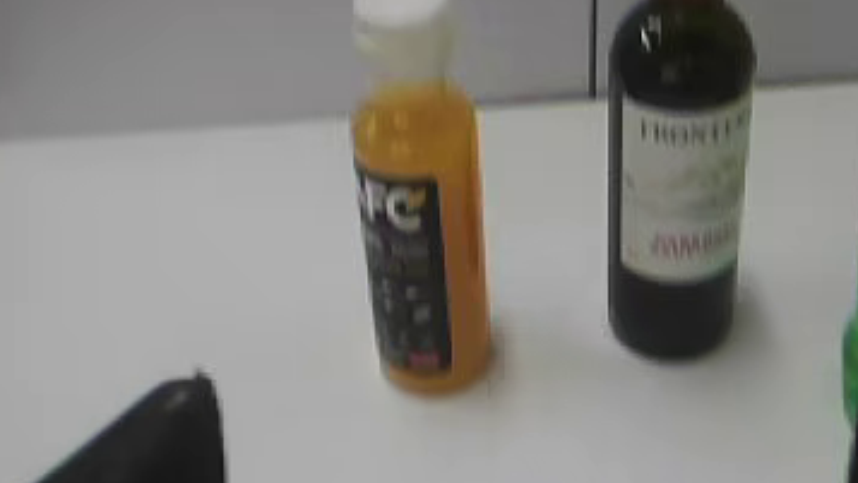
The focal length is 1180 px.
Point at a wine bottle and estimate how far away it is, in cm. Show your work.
Pixel: (683, 56)
Endpoints: (611, 91), (748, 91)
Span in the image = 748 - 611 = 137 px
Real span ≈ 5.7 cm
Distance from the camera = focal length · real span / span in the image = 1180 · 5.7 / 137 = 49.1 cm
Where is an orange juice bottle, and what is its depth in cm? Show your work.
Pixel: (416, 126)
Endpoints: (360, 188), (479, 176)
Span in the image = √((479 - 360)² + (188 - 176)²) = 120 px
Real span ≈ 5.2 cm
Distance from the camera = focal length · real span / span in the image = 1180 · 5.2 / 120 = 51.1 cm
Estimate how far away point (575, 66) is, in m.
0.795
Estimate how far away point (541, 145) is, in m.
0.772
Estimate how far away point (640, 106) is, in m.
0.487
